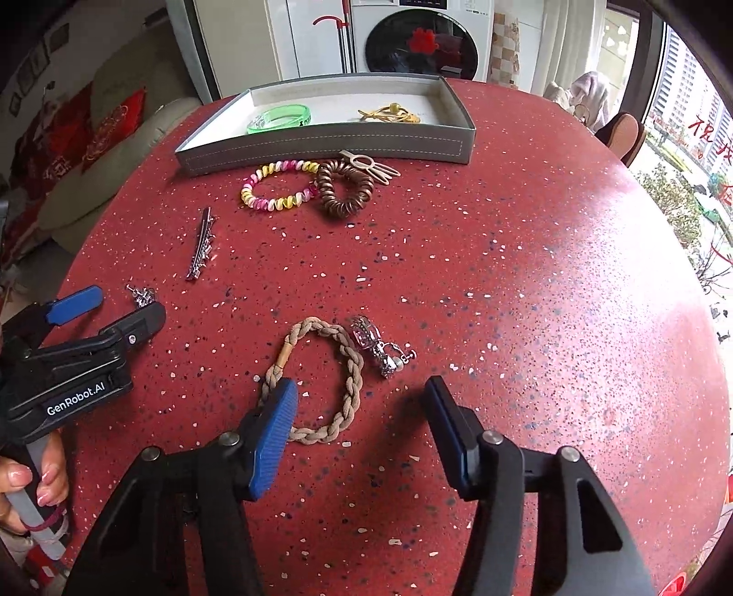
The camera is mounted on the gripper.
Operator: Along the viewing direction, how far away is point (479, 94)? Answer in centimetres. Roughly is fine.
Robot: 33
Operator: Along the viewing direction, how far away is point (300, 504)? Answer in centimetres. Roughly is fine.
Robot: 10
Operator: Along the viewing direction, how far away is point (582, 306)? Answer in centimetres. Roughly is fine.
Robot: 14
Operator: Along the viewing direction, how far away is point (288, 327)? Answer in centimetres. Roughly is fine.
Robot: 15
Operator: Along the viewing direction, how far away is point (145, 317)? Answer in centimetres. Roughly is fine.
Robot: 13
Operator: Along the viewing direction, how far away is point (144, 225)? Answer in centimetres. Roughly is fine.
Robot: 21
